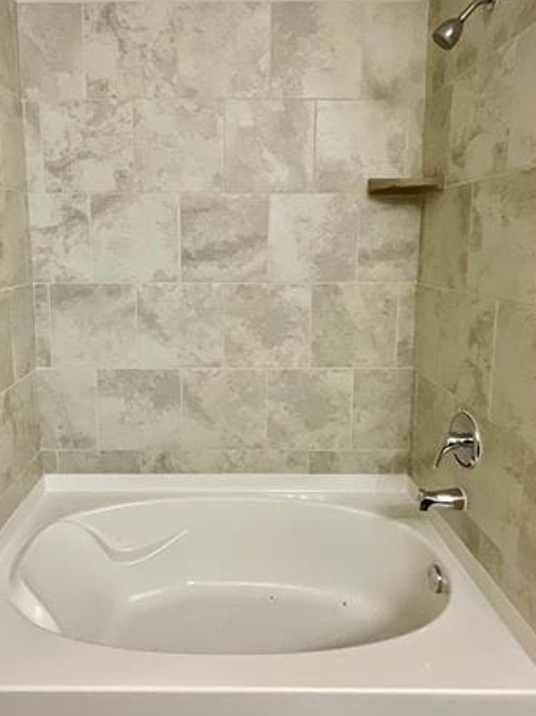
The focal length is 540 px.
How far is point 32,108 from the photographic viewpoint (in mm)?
1575

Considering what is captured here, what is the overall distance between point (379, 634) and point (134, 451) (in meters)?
0.94

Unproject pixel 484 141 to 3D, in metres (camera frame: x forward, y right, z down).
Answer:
(1.34, 0.53, -0.54)

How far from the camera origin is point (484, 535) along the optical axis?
144cm

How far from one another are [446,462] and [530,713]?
591 millimetres

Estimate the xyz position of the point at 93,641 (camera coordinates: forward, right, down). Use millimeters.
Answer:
(1643, -526, 831)

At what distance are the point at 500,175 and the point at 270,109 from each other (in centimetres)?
74

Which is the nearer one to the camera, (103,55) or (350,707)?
(350,707)

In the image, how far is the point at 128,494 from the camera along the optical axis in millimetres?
1878

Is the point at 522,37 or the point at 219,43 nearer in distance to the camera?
the point at 522,37

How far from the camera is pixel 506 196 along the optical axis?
1.25 metres

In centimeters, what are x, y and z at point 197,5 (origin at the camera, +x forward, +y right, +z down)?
(154, -22, -109)

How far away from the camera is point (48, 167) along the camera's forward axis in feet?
5.32

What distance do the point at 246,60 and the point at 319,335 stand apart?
911 millimetres

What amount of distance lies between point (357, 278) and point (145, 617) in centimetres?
129

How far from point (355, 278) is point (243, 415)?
0.60 m

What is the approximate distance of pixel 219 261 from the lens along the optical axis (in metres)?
1.74

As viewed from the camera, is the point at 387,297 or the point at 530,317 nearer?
the point at 530,317

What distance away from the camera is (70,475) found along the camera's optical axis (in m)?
1.88

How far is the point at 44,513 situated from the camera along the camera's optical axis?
5.71 ft

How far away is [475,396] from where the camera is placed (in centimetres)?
144
